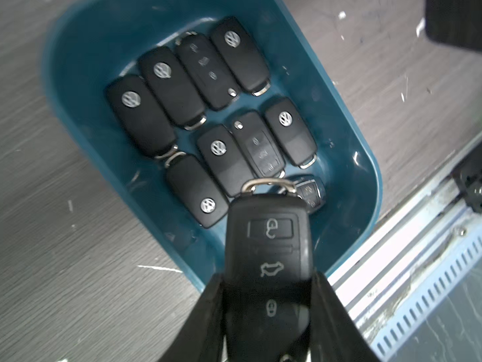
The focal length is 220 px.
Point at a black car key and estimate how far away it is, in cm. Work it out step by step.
Pixel: (230, 38)
Opposite edges: (228, 65), (256, 47)
Span in pixels = sqrt((256 - 228)^2 + (65 - 47)^2) = 33 px
Real span: about 3.2 cm
Depth = focal length * real span / span in pixels = 220 * 3.2 / 33 = 21.3 cm
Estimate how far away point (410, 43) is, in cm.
27.3
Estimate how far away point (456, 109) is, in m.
0.291
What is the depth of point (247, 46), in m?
0.209
